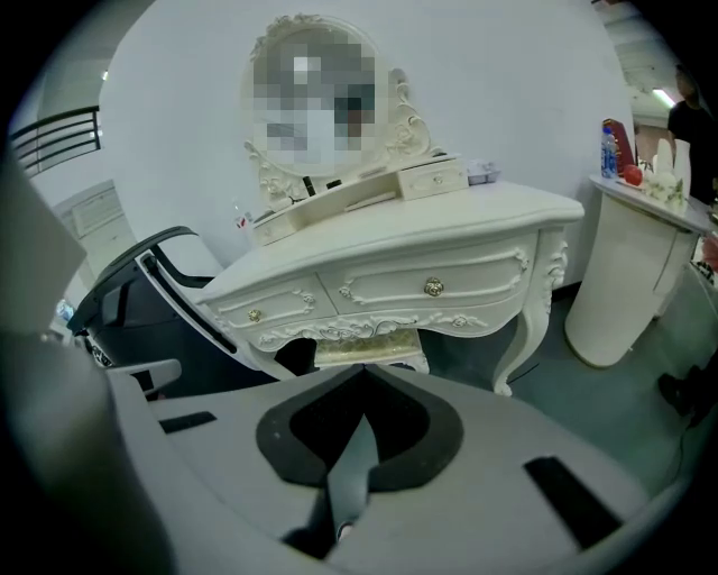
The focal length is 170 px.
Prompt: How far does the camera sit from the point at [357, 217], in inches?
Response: 16.9 inches

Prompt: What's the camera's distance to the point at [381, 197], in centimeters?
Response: 49.9 centimeters

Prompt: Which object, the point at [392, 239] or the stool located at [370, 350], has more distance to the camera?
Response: the stool located at [370, 350]

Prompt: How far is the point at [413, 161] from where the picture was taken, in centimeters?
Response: 46.0 centimeters

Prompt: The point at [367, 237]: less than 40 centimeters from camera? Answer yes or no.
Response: yes

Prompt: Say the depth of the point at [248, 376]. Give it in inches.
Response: 25.8 inches

